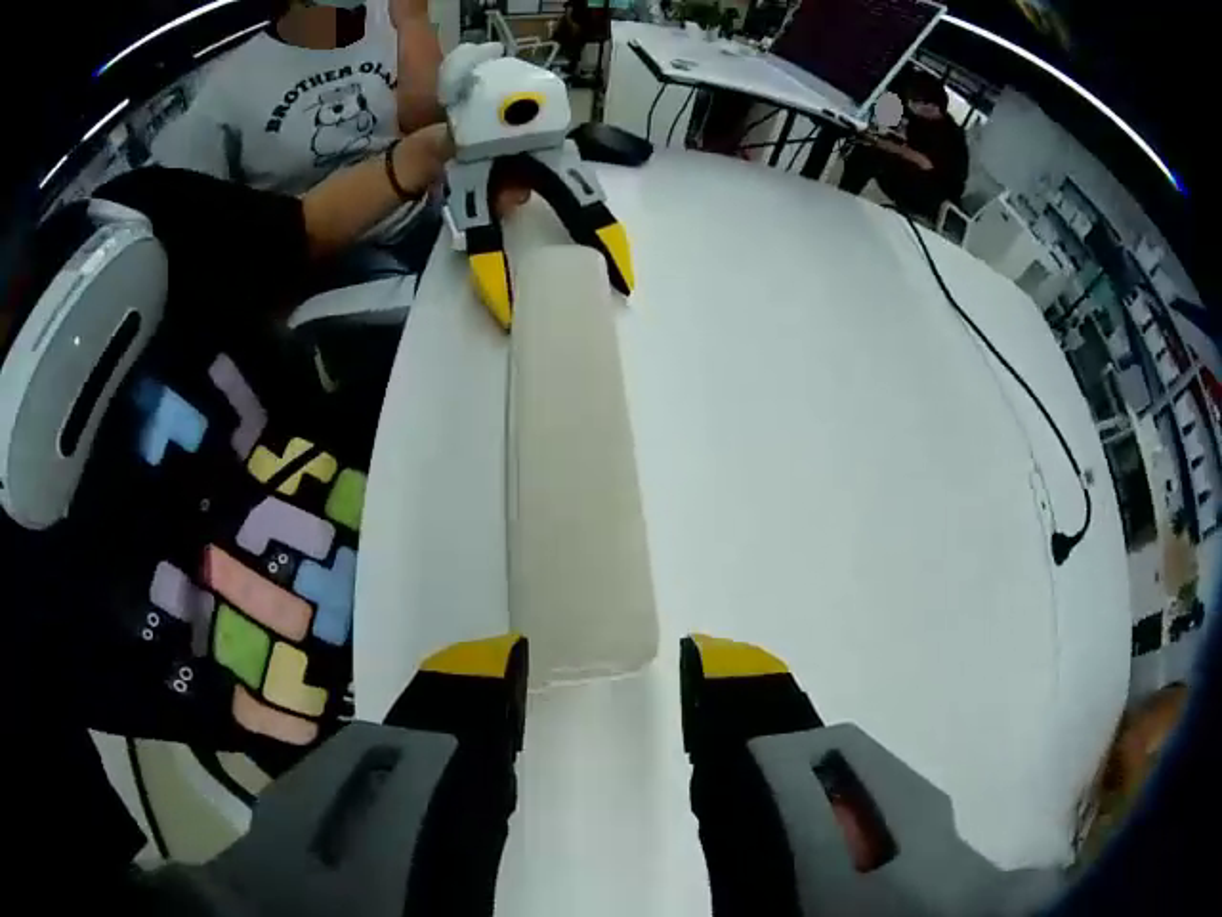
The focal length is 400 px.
Q1. Determine whether the case near (x=573, y=459) is wider than 1 inch.
A1. Yes

Q2. How far does the camera sit from the case near (x=573, y=459) in inches? A rough figure will do.
A2. 7

